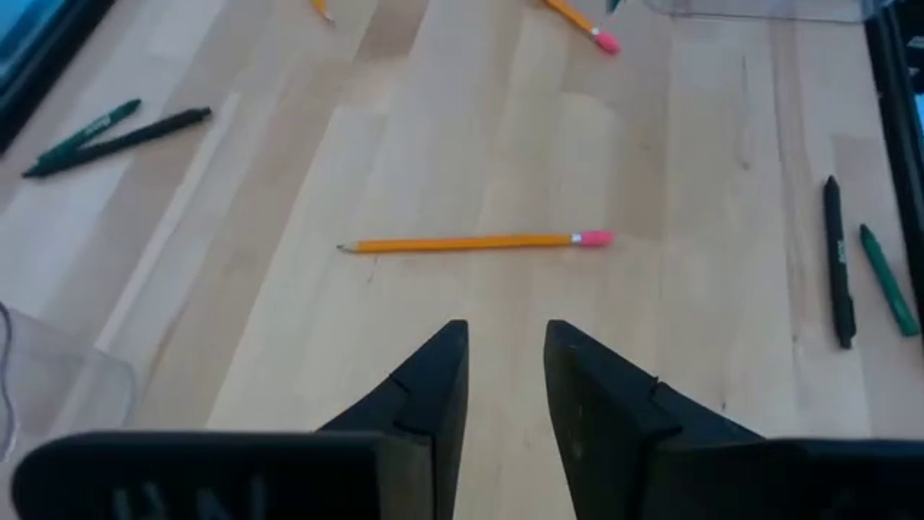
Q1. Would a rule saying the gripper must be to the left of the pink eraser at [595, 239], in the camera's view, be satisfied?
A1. yes

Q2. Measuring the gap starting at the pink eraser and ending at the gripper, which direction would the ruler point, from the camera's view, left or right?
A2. left

